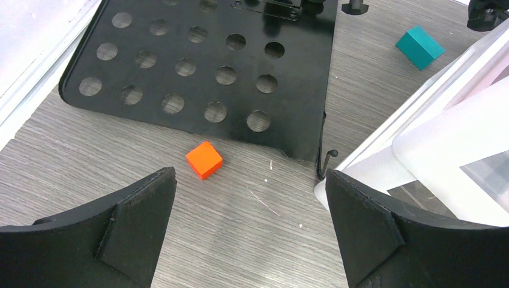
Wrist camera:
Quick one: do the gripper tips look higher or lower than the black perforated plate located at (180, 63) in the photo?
The gripper tips are lower in the photo.
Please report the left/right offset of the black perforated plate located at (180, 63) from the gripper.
About 8.2 cm to the left.
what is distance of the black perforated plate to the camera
Depth: 29.9 cm.
